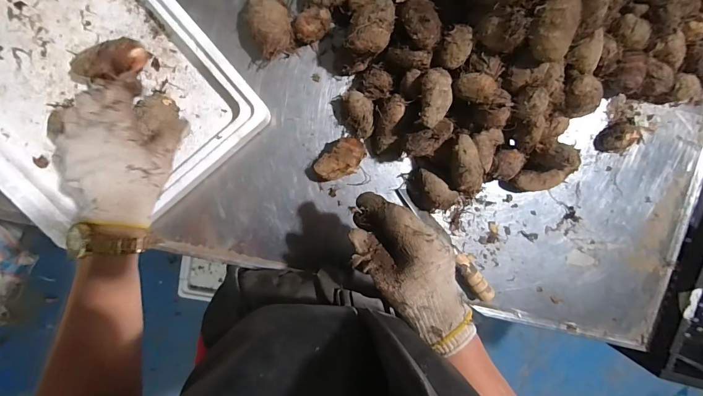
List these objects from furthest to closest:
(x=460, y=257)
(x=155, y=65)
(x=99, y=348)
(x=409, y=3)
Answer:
1. (x=460, y=257)
2. (x=155, y=65)
3. (x=409, y=3)
4. (x=99, y=348)

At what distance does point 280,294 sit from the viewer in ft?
1.339

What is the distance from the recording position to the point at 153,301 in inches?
48.72

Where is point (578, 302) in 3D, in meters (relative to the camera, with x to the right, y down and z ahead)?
(0.353, 0.163, 0.546)

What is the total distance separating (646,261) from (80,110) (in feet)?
2.548

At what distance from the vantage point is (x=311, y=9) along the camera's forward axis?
0.443 metres

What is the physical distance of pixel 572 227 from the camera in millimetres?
534

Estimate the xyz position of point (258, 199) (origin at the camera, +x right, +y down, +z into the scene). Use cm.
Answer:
(-12.9, 0.2, 49.1)

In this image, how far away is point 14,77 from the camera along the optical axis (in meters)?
0.429

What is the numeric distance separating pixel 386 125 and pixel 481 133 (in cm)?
12.7

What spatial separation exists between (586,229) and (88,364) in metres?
0.642

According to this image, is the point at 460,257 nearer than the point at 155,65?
No

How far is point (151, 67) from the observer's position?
1.455 ft

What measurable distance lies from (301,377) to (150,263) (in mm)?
1200

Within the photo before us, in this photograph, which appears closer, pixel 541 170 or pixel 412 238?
pixel 412 238

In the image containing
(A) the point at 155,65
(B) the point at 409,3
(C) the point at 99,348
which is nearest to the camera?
(C) the point at 99,348

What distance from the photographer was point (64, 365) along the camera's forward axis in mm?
302

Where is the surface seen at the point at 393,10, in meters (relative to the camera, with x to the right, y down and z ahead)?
(0.049, -0.217, 0.408)

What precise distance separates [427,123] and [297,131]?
18.1 centimetres

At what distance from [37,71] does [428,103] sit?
47.7 centimetres

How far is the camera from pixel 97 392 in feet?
1.031

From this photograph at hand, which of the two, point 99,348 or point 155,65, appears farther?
point 155,65

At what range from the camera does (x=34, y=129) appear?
1.439ft
